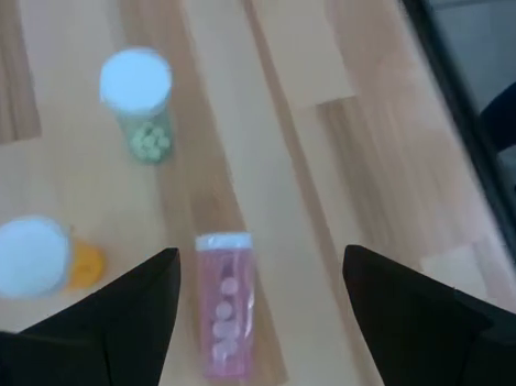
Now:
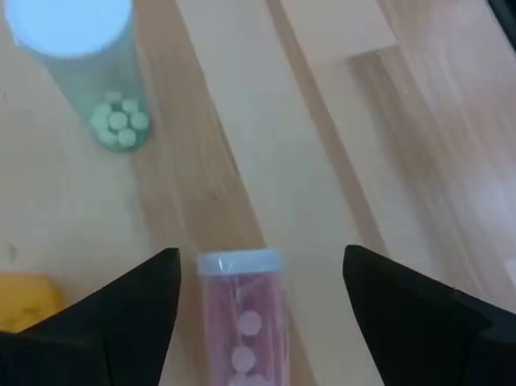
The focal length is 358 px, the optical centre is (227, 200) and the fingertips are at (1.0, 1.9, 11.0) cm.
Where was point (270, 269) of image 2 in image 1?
[244, 246]
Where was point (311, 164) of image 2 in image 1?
[284, 179]
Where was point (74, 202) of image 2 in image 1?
[114, 196]
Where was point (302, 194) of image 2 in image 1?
[275, 199]
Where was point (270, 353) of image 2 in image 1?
[240, 305]
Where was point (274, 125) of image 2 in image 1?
[260, 149]
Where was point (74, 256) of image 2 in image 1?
[112, 232]
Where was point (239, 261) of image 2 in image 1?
[223, 241]
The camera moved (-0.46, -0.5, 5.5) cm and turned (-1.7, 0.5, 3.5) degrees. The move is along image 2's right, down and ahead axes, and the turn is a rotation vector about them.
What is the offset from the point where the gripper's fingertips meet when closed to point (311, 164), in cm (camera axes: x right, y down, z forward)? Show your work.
In image 1: (284, 179)
Lens distortion: small
Corrected for the turn = (284, 179) rotated by (1.7, -0.5, -3.5) degrees = (279, 165)
Disparity in x = 279 - 311 = -32 px
Pixels from centre = 279 - 227 = 52 px
Depth = (focal length * move right - pixels from centre * move ahead) / disparity = (358 * (-0.46) - 52 * 5.5) / (-32) = (-164.68 - 286) / (-32) = -450.68 / (-32) = 14.1 cm
Right of the camera = (x - centre x) * depth / focal length = (311 - 227) * 14.1 / 358 = 3.3 cm
Down from the camera = (y - centre y) * depth / focal length = (164 - 200) * 14.1 / 358 = -1.4 cm
Offset = (right, down, depth) - fingertips = (3.3, -1.4, 14.1) - (1.0, 1.9, 11.0) = (2.3, -3.3, 3.1) cm
Between the fingers? no
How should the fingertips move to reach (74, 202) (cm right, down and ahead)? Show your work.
In image 1: (114, 196)
Lens distortion: small
Corrected for the turn = (114, 196) rotated by (1.7, -0.5, -3.5) degrees = (110, 192)
Disparity in x = 110 - 74 = 36 px
Pixels from centre = 110 - 227 = -117 px
Depth = (focal length * move right - pixels from centre * move ahead) / disparity = (358 * (-0.46) - (-117) * 5.5) / 36 = (-164.68 - (-643.5)) / 36 = 478.82 / 36 = 13.3 cm
Right of the camera = (x - centre x) * depth / focal length = (74 - 227) * 13.3 / 358 = -5.7 cm
Down from the camera = (y - centre y) * depth / focal length = (202 - 200) * 13.3 / 358 = 0.1 cm
Offset = (right, down, depth) - fingertips = (-5.7, 0.1, 13.3) - (1.0, 1.9, 11.0) = (-6.7, -1.8, 2.3) cm
Between the fingers? no
